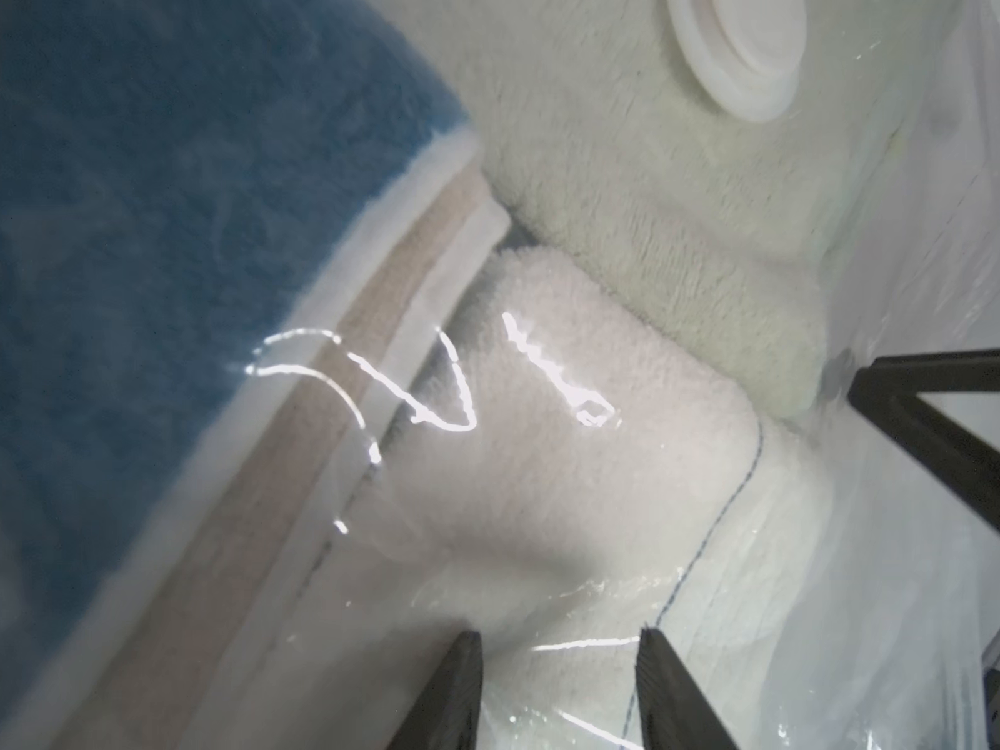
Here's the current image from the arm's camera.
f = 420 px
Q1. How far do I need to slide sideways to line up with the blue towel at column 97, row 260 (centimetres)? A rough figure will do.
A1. Left by 5 cm.

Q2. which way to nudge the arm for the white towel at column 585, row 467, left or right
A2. Right.

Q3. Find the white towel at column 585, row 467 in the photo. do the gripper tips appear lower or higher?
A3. Lower.

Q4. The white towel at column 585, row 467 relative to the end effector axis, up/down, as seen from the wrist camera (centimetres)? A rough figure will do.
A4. Up by 3 cm.

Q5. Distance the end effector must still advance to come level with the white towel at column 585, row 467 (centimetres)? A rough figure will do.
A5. About 2 cm.

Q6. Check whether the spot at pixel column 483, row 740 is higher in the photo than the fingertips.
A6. No.

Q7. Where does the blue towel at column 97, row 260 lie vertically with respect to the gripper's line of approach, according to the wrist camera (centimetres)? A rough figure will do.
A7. Up by 8 cm.

